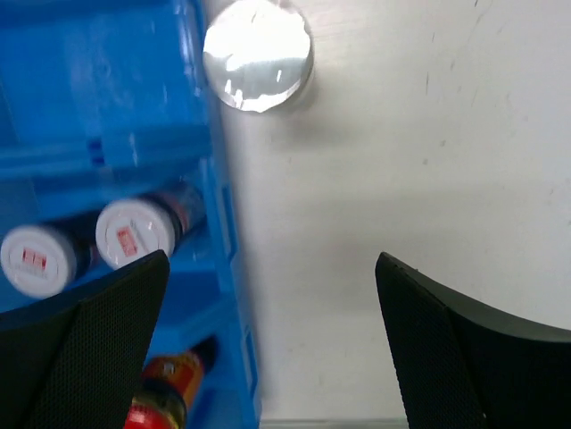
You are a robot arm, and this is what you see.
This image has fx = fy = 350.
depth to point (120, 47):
32.6 centimetres
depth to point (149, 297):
13.0 centimetres
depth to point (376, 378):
39.8 centimetres
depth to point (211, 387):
42.3 centimetres
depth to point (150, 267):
13.1 centimetres
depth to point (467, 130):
31.6 centimetres
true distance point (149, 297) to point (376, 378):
34.5 centimetres
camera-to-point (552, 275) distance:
34.3 centimetres
